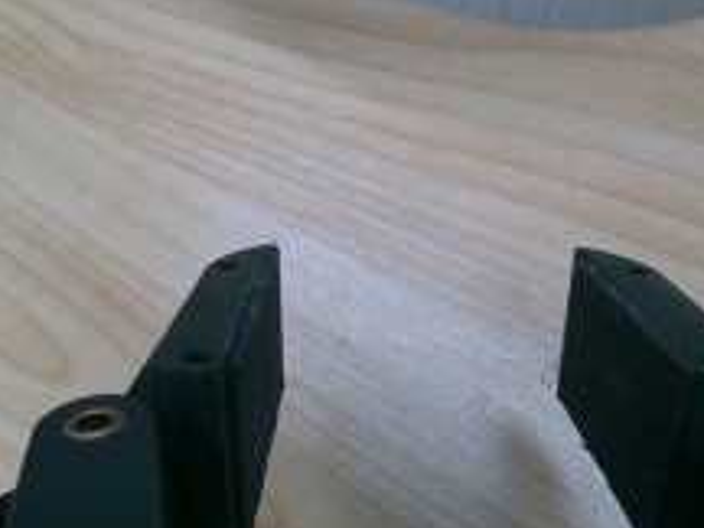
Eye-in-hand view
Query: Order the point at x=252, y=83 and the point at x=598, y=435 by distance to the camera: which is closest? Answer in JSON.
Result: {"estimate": "point at x=598, y=435"}
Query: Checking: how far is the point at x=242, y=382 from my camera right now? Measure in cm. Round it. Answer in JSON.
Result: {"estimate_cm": 8}
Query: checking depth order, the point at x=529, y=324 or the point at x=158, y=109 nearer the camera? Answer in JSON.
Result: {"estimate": "point at x=529, y=324"}
